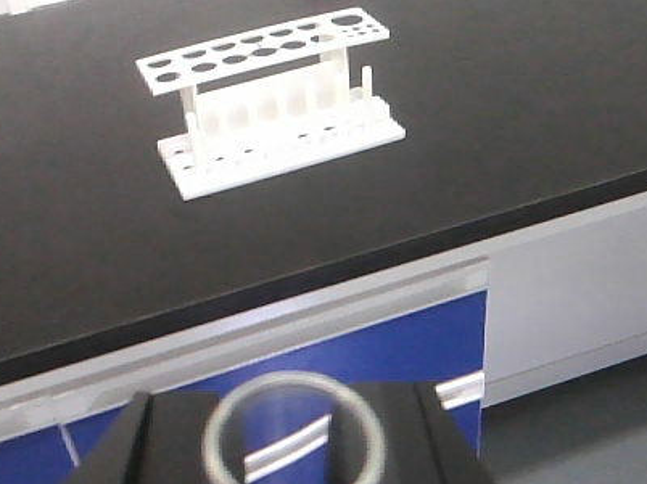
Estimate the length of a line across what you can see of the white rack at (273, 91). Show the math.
Actual size ≈ 13.2 cm
Opposite edges: (257, 29), (294, 169)
Apparent size = √((294 − 257)² + (169 − 29)²) = 145 px
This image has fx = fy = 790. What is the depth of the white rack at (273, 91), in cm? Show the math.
Depth = focal length × actual size ÷ apparent size = 790 × 13.2 ÷ 145 = 71.9 cm
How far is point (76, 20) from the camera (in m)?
1.068
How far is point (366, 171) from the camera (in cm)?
70.1
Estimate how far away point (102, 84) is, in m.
0.903
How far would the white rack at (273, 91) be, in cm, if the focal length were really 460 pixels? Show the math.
Depth = focal length × actual size ÷ apparent size = 460 × 13.2 ÷ 145 = 41.9 cm
